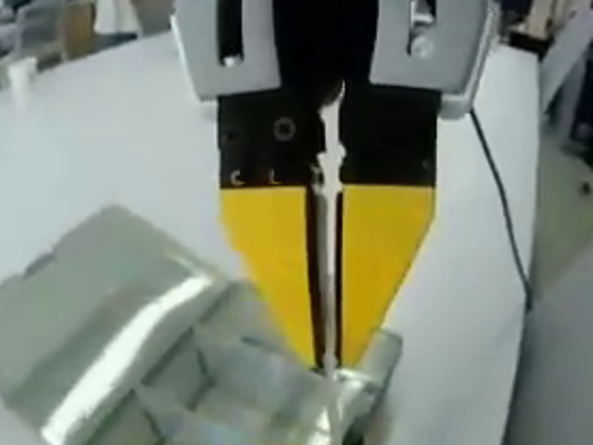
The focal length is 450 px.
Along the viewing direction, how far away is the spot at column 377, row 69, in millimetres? 97 mm
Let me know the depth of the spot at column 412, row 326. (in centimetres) 33.1 cm
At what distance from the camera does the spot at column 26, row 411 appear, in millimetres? 202 mm
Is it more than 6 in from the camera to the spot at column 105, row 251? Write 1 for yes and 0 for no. 1
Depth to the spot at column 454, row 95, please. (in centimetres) 9.5 cm
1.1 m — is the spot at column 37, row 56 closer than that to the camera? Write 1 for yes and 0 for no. 0
